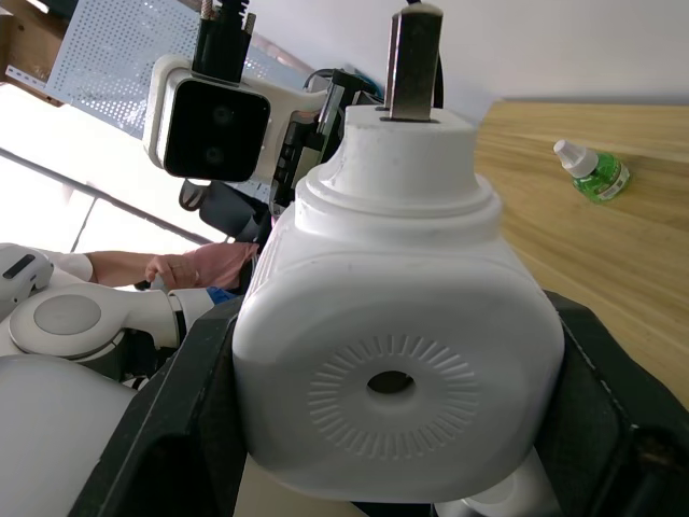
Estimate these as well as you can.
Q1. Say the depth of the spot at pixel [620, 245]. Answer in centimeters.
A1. 40.8 centimeters

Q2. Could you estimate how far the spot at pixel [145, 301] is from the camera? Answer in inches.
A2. 12.9 inches

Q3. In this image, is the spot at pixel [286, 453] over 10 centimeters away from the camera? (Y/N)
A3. N

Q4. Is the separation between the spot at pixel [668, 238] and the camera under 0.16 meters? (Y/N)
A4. N

